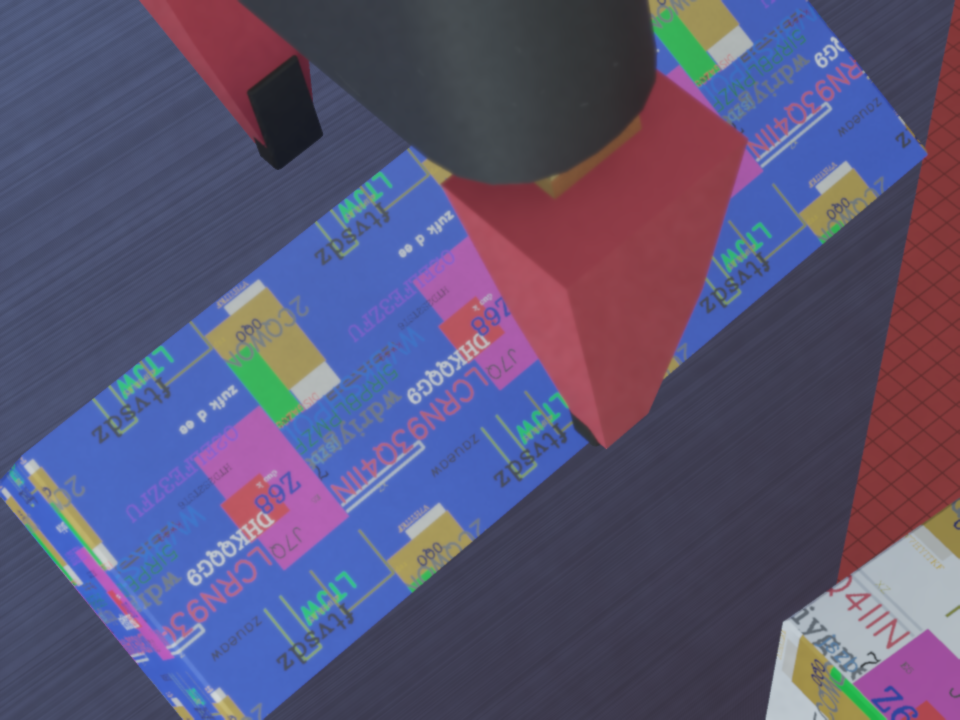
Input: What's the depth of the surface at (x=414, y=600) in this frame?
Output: roughly 1286 millimeters
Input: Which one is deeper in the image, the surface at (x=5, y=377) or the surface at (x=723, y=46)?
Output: the surface at (x=5, y=377)
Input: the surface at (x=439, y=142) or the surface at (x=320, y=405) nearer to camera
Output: the surface at (x=439, y=142)
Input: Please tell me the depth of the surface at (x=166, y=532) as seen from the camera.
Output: roughly 557 millimeters
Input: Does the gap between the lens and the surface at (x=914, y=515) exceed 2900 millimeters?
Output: no
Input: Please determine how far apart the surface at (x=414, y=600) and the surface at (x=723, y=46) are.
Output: roughly 715 millimeters
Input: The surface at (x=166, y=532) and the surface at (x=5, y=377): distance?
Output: roughly 412 millimeters
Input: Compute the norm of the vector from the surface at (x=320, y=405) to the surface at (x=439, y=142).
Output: roughly 110 millimeters
